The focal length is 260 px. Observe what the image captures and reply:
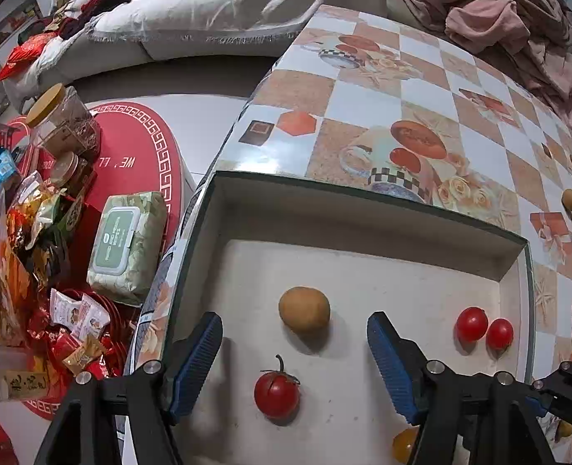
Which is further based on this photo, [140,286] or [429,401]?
[140,286]

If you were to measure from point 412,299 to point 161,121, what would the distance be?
544 millimetres

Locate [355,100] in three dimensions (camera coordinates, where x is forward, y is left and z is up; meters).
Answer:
(0.204, -0.062, 0.120)

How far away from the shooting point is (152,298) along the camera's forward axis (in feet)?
0.474

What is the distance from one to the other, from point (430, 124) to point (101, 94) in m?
1.671

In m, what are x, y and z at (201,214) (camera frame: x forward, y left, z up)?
(0.122, 0.042, 0.009)

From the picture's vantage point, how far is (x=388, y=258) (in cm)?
14.6

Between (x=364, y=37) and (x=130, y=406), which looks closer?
(x=130, y=406)

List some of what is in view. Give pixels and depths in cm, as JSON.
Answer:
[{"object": "white tray", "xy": [359, 219], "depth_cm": 14.4}, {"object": "red tomato", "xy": [277, 393], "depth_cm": 10.0}, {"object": "brown round fruit", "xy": [304, 309], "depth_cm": 11.4}]

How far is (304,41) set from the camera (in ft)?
0.813

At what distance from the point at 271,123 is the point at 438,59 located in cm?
28.8

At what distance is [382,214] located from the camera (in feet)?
0.447

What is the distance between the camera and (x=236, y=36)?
734 mm

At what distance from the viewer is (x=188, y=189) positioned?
0.433m

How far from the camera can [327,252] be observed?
0.483 ft

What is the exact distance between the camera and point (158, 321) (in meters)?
0.103

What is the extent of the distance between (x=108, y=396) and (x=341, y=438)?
11.8cm

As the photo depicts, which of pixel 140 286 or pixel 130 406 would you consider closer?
pixel 130 406
